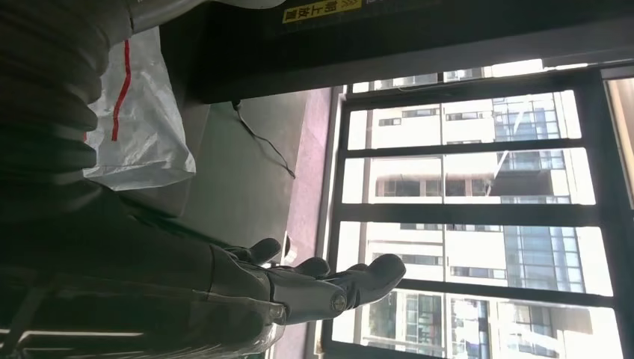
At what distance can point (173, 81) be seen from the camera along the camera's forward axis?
36.6 centimetres

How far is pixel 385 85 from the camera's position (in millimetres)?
2153
